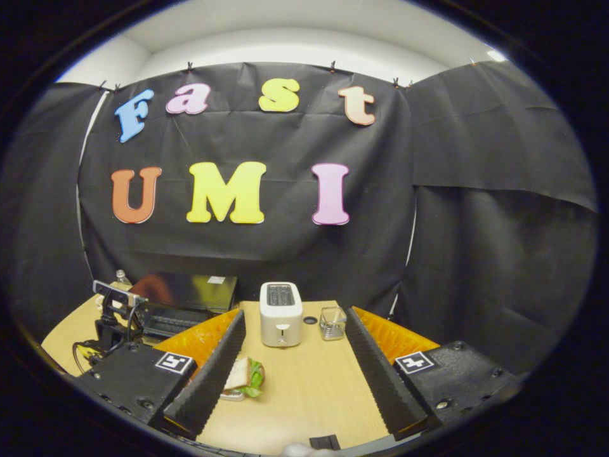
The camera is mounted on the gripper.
camera depth of pixel [235, 205]:
33 inches
depth of pixel [438, 153]:
30 inches
measured depth of pixel [205, 150]:
31 inches
pixel [443, 233] z distance from camera:
30 inches
pixel [184, 109] z distance from camera:
28 inches
pixel [274, 103] z distance from camera:
31 inches
pixel [196, 153] z-depth:
30 inches
